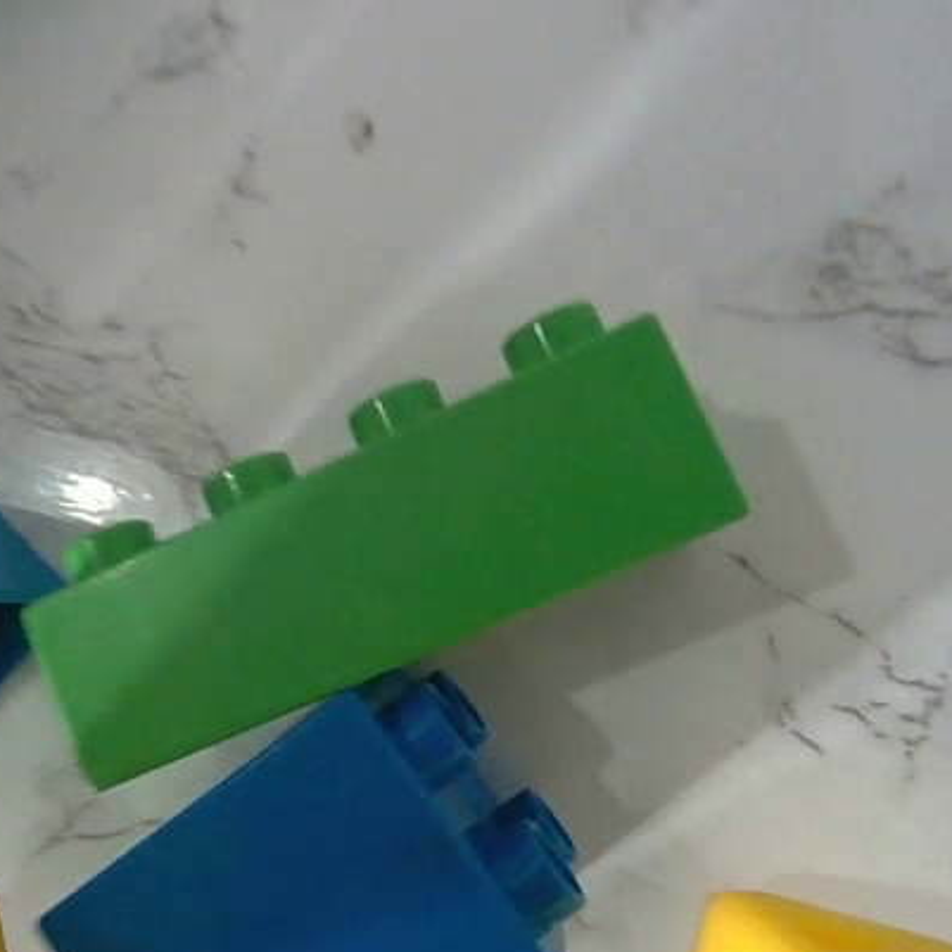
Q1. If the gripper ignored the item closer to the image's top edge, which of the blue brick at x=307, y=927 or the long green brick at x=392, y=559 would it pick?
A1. the blue brick

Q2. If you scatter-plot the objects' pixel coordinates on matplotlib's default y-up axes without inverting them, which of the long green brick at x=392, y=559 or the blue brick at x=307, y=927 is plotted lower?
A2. the long green brick

